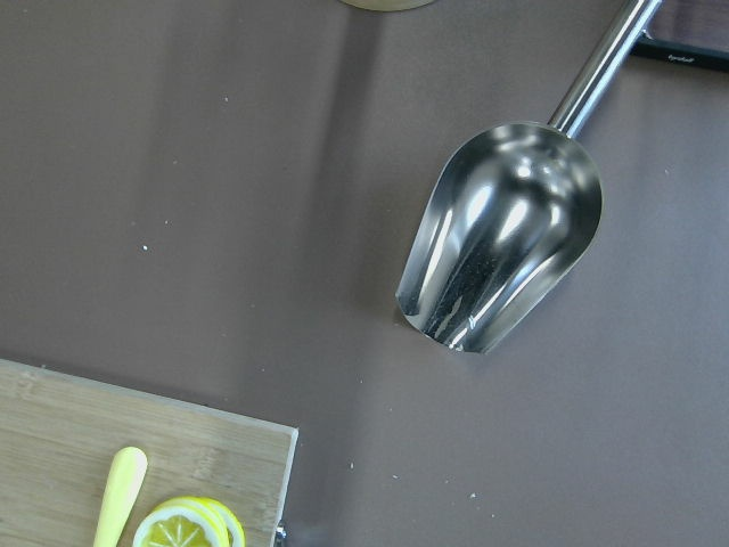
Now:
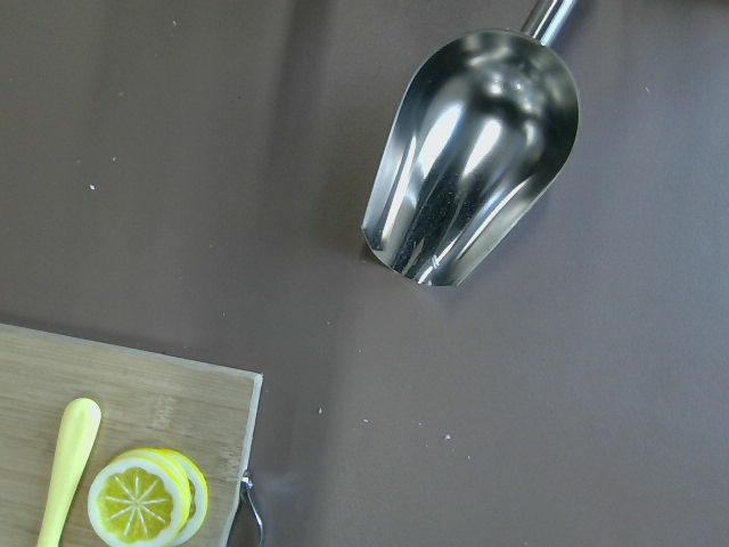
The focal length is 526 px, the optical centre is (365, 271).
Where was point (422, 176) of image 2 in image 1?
[454, 247]
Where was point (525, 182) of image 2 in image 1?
[552, 258]
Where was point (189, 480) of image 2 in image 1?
[228, 529]
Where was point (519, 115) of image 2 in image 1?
[546, 196]
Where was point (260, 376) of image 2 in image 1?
[296, 431]
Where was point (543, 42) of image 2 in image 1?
[569, 135]
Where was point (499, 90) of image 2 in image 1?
[527, 173]
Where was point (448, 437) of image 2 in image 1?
[473, 495]
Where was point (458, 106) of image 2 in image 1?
[489, 185]
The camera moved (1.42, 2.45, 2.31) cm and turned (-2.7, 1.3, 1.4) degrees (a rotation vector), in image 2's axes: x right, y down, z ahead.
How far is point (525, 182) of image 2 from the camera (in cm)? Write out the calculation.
In image 1: (552, 258)
Lens distortion: small
Corrected for the turn = (552, 258) rotated by (2.7, -1.3, -1.4) degrees = (538, 229)
Parallax in y = 229 - 182 = 47 px
Pixels from centre = 229 - 271 = -42 px
Depth = (focal length * move down - pixels from centre * move ahead) / parallax = (526 * 2.45 - (-42) * 2.31) / 47 = (1288.7 - (-97.02)) / 47 = 1385.72 / 47 = 29.5 cm
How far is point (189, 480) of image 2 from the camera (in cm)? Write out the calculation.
In image 1: (228, 529)
Lens distortion: small
Corrected for the turn = (228, 529) rotated by (2.7, -1.3, -1.4) degrees = (224, 504)
Parallax in x = 224 - 189 = 35 px
Pixels from centre = 224 - 365 = -141 px
Depth = (focal length * move right - pixels from centre * move ahead) / parallax = (526 * 1.42 - (-141) * 2.31) / 35 = (746.92 - (-325.71)) / 35 = 1072.63 / 35 = 30.6 cm
